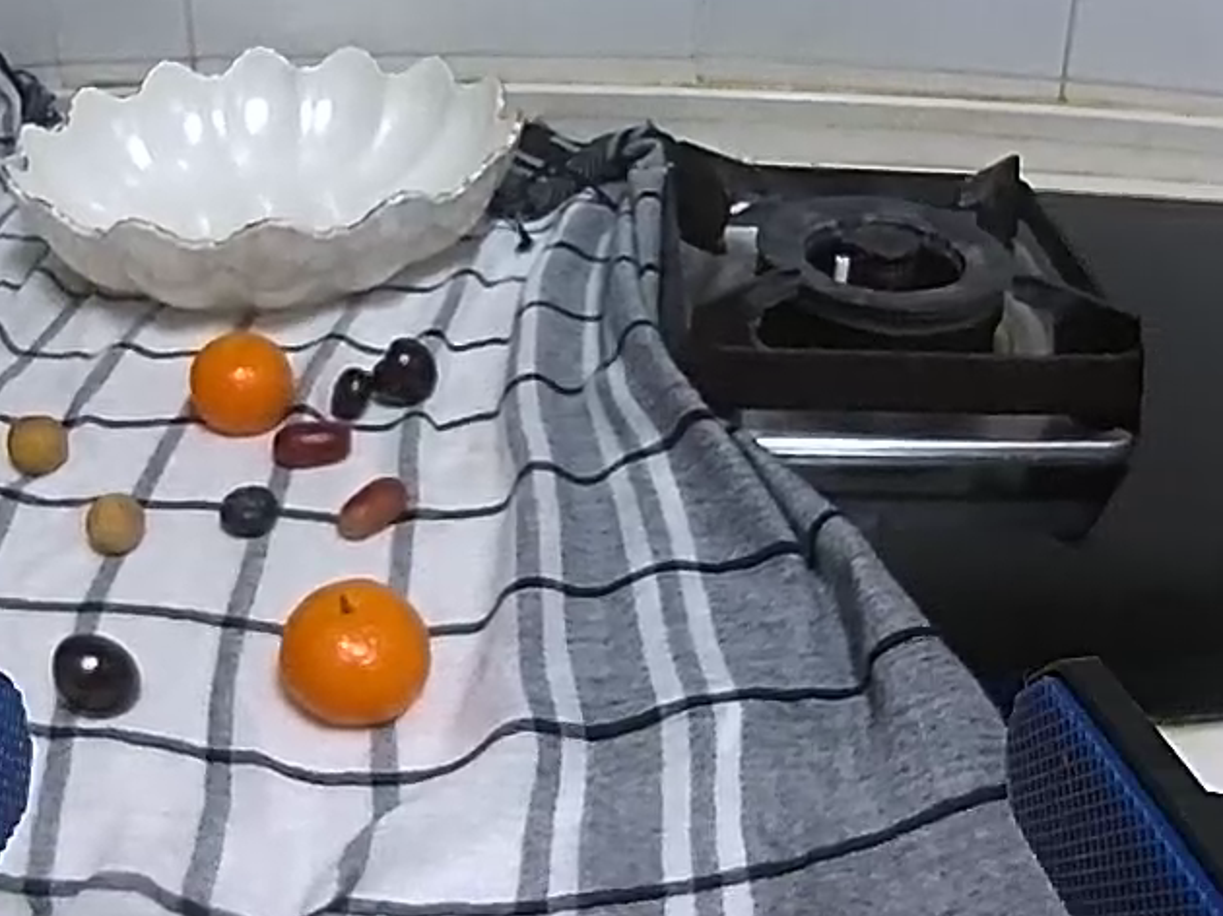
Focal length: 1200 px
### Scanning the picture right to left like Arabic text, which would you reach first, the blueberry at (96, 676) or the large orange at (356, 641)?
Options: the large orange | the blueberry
the large orange

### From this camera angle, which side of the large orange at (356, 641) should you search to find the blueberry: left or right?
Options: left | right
left

